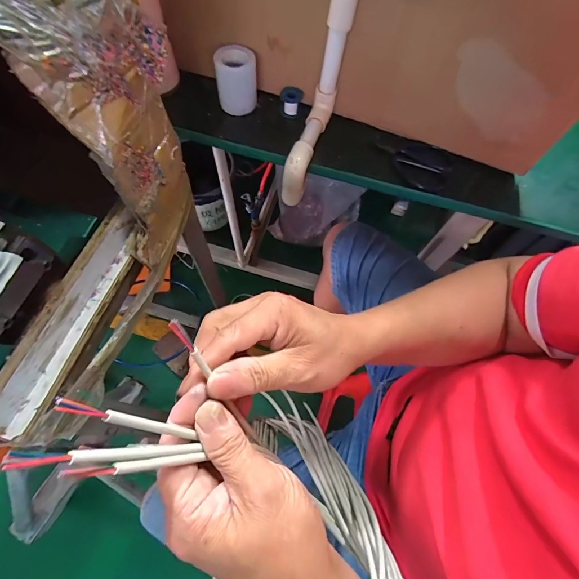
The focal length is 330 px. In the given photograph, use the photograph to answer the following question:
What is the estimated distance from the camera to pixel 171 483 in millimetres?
187

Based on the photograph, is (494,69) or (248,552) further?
(494,69)

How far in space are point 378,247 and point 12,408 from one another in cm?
52.3

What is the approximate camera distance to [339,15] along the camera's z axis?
1.068 feet

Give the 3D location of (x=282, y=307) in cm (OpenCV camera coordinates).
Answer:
(-0.5, 1.3, 23.3)

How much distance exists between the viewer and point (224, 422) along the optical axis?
0.20m

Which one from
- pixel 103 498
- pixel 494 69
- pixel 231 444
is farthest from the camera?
pixel 103 498

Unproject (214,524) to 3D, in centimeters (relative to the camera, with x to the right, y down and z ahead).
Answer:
(-4.1, 12.7, 17.9)

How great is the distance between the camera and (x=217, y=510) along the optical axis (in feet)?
0.60

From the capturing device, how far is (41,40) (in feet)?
0.69

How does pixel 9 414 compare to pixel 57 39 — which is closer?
pixel 57 39

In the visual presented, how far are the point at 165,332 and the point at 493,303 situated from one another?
3.092ft

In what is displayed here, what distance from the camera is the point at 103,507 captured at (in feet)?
2.87

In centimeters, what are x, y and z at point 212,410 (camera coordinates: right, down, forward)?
(-4.8, 7.5, 20.5)

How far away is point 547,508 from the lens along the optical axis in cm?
20.7

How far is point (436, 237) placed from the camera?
0.67m

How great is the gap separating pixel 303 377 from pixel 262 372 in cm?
2.8

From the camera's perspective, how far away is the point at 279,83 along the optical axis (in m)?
0.44

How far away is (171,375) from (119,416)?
88.3 cm

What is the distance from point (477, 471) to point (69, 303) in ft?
1.19

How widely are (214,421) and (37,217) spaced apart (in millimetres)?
254

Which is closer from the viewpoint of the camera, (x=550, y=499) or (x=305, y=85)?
(x=550, y=499)

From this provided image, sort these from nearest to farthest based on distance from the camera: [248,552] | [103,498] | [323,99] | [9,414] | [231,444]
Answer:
[248,552]
[231,444]
[9,414]
[323,99]
[103,498]
